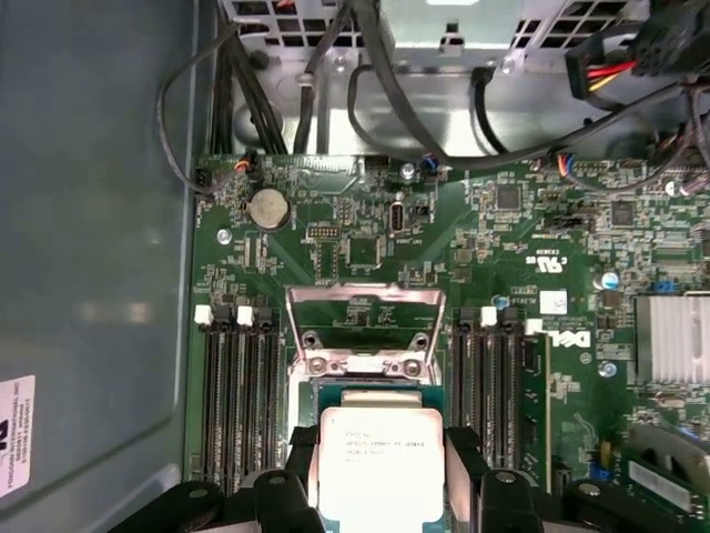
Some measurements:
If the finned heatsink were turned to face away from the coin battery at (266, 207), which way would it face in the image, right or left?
right
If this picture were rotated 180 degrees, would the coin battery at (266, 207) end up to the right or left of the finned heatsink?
right
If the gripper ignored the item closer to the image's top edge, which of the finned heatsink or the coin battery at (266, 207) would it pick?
the finned heatsink
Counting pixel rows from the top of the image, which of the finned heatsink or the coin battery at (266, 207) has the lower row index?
the coin battery
